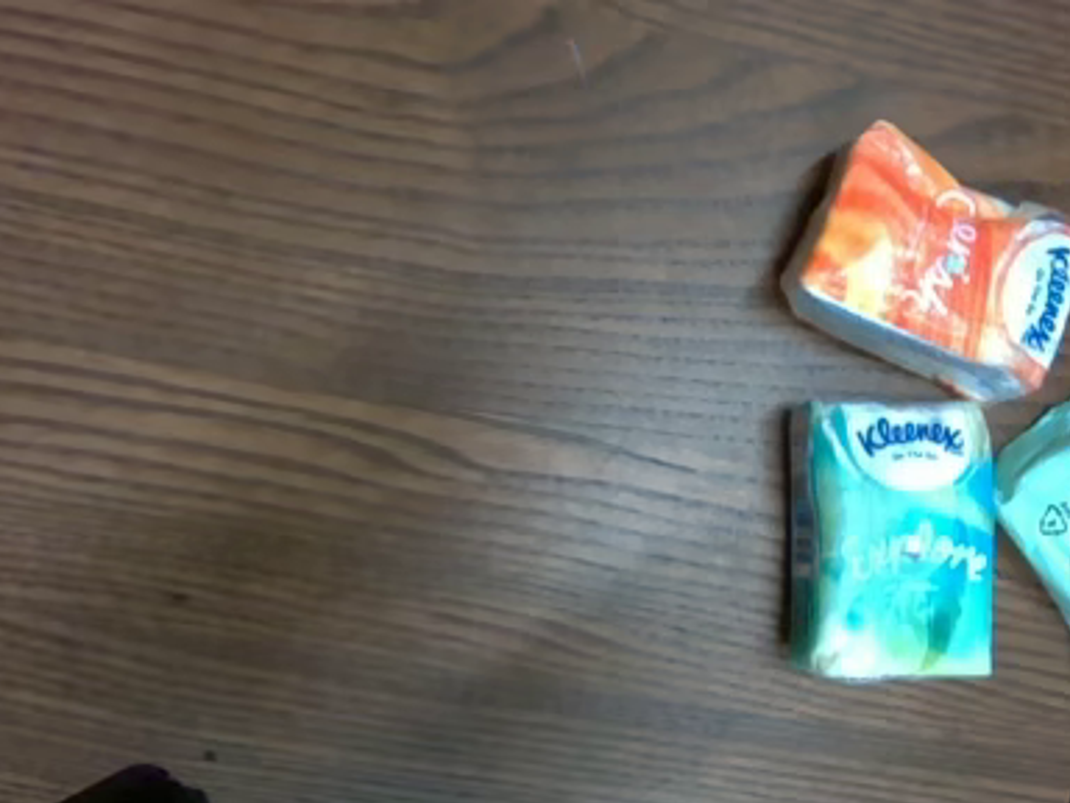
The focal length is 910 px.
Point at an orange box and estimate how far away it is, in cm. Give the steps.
Location: (937, 269)
Endpoints: (820, 209), (1064, 331)
Size in pixels = sqrt((1064 - 820)^2 + (331 - 209)^2) = 273 px
True size ≈ 7.5 cm
Depth = focal length * true size / size in pixels = 910 * 7.5 / 273 = 25.0 cm
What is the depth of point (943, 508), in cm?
23.9
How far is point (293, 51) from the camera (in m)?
0.252
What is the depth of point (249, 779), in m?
0.251
